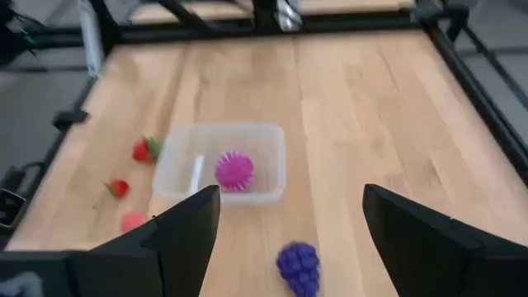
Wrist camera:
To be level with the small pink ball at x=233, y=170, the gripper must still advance 22.9 cm.
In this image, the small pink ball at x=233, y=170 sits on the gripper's left.
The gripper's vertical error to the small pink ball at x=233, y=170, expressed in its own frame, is 9.6 cm down.
